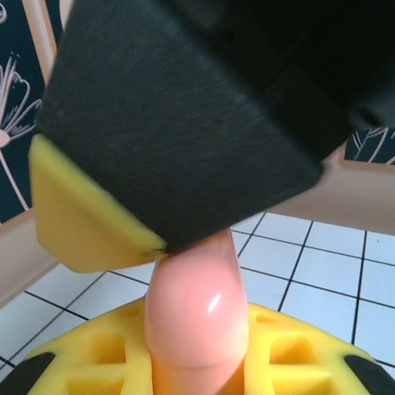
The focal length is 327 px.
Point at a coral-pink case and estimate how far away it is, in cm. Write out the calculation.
Pixel: (197, 304)
Endpoints: (144, 329), (247, 305)
Size in the image = √((247 - 144)² + (329 - 305)²) = 106 px
True size ≈ 2.1 cm
Depth = focal length × true size / size in the image = 327 × 2.1 / 106 = 6.5 cm
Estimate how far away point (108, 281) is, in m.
0.558
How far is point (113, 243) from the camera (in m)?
0.067
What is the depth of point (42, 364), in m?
0.062
